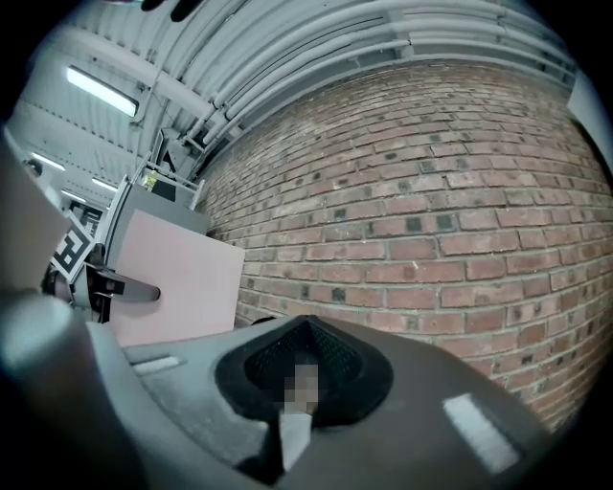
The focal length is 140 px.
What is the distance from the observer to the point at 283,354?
0.076m

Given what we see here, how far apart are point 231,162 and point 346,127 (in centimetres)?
107.0

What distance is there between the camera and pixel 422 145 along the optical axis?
0.337 metres

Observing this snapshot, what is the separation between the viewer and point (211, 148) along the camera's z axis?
1391mm

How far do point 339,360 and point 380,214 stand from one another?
377 mm

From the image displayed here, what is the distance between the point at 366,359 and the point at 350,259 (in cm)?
33.8

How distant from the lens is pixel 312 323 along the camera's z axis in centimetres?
9.6

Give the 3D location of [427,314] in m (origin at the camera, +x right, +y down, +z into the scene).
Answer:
(0.270, 0.159, 0.250)

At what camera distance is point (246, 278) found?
575 mm

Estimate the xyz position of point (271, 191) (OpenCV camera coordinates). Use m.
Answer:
(-0.167, -0.242, 0.643)

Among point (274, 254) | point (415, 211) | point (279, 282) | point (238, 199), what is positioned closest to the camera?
point (415, 211)

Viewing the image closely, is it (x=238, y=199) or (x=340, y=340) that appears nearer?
(x=340, y=340)

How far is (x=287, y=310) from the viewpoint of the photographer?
434mm

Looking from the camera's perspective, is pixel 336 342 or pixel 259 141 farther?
pixel 259 141

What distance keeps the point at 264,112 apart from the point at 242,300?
5.842 ft

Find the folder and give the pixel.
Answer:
[183,278]

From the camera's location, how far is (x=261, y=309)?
0.492 meters

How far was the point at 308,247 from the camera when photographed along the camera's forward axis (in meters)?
0.456
